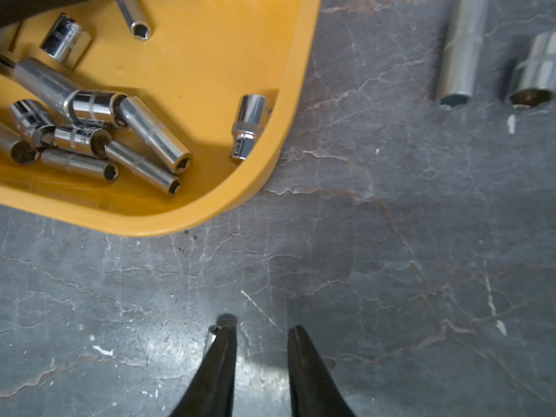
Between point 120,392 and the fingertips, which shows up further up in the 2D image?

the fingertips

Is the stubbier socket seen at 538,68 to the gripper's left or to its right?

right

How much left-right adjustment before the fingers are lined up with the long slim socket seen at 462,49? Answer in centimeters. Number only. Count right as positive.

9.4

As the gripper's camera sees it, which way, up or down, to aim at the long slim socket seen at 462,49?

up

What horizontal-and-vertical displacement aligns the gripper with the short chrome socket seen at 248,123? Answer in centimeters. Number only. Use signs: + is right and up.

(-0.7, 6.9)

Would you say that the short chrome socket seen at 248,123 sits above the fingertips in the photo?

yes

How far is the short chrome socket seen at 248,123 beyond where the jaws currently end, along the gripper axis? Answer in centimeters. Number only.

5.5

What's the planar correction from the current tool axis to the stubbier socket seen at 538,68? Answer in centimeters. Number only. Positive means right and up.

(12.1, 9.0)

